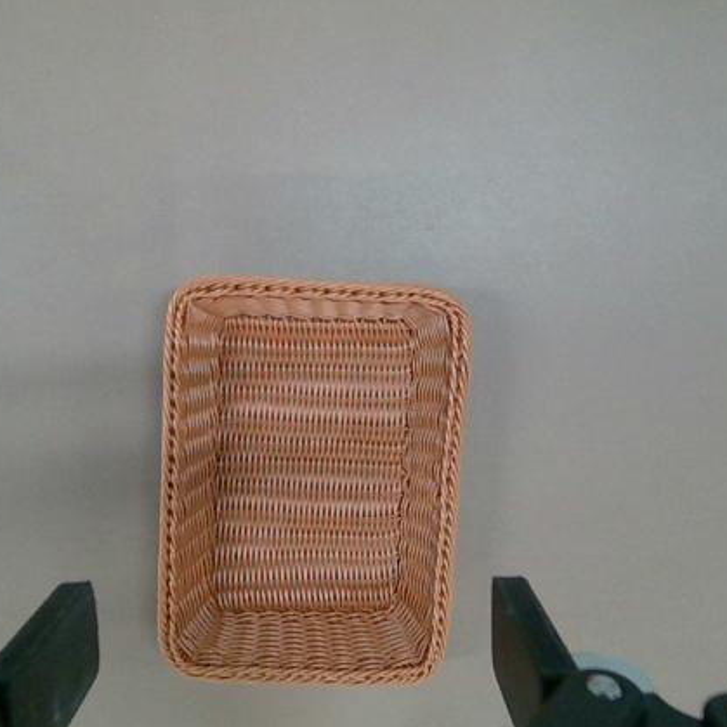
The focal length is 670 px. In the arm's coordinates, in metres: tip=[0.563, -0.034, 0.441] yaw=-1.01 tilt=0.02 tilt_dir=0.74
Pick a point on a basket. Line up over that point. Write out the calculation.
Basket: pixel (318, 394)
Going straight down, the gripper lands at: (324, 370)
Offset right in the picture ≈ -0.006 m
Offset up in the picture ≈ -0.021 m
Picture right, in the arm's axes = (cos(yaw), sin(yaw)) = (cos(-1.01), sin(-1.01)) = (0.532, -0.847)
Picture up, in the arm's axes = (-sin(yaw), cos(yaw)) = (0.847, 0.532)
Move = offset right * picture right + offset up * picture up = -0.006 * (0.532, -0.847) + (-0.021) * (0.847, 0.532) = (-0.021, -0.006) m
Goal = tip + move = (0.563, -0.034) + (-0.021, -0.006) = (0.542, -0.040) m
Length of the move = sqrt((-0.021)^2 + (-0.006)^2) = 0.022 m
Lined up before the move (within 0.02 m)? 0.022 >= 0.02, so no
